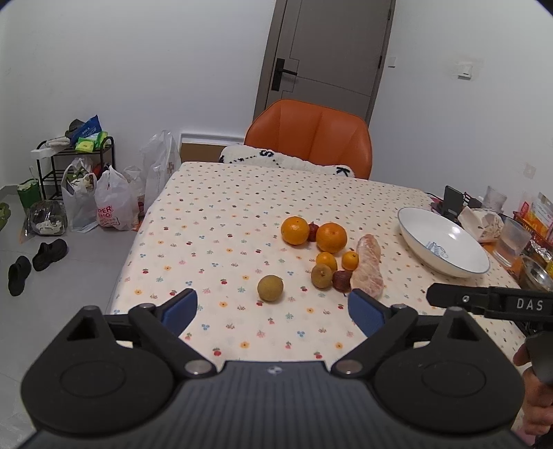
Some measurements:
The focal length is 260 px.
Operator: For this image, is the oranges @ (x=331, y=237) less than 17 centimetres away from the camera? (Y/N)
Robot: N.
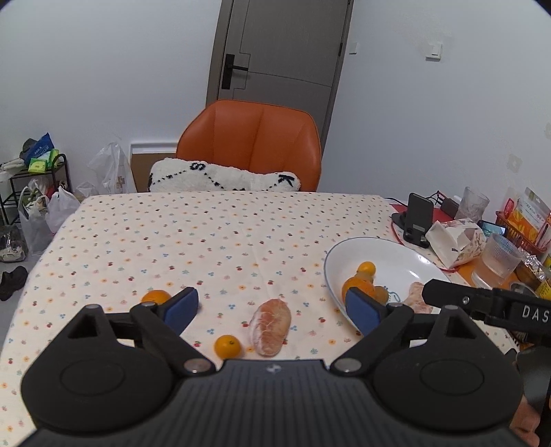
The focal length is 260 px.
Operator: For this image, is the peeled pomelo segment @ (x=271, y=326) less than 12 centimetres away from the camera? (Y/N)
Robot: N.
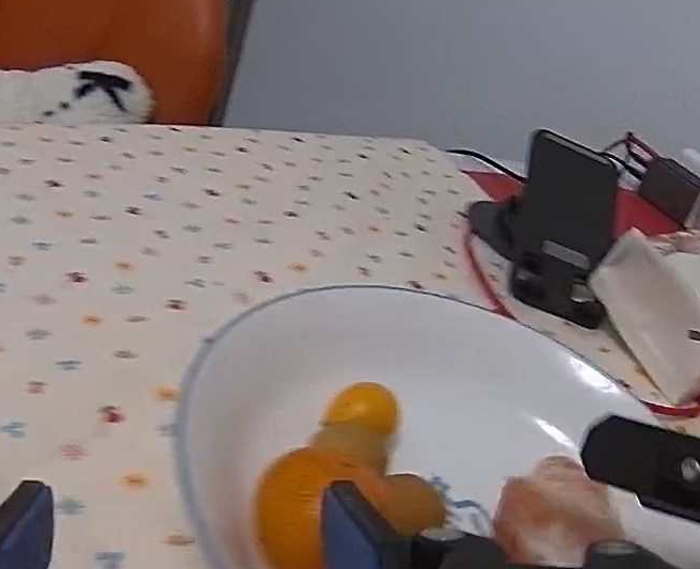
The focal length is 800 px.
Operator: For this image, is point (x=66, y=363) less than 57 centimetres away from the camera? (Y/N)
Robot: Y.
